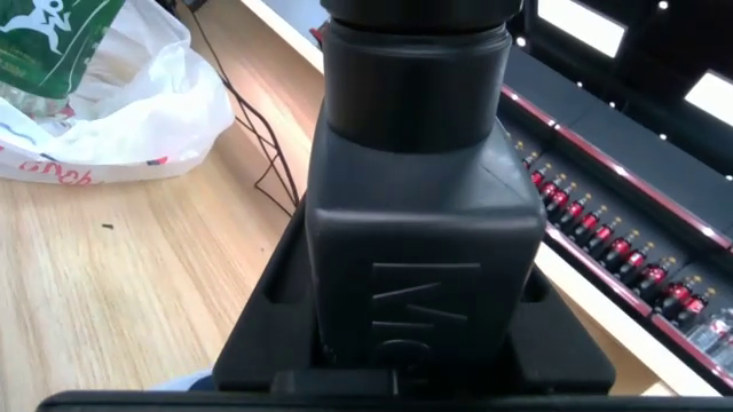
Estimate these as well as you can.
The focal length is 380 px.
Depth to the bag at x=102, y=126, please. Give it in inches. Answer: 8.0
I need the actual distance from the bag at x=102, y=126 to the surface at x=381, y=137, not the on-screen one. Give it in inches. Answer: 8.0
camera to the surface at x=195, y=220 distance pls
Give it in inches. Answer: 12.3
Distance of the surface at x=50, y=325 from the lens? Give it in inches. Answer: 6.4
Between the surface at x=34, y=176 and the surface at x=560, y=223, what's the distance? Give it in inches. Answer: 78.0
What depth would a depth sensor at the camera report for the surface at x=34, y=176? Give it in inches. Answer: 8.2
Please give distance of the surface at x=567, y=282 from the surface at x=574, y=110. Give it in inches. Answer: 81.9
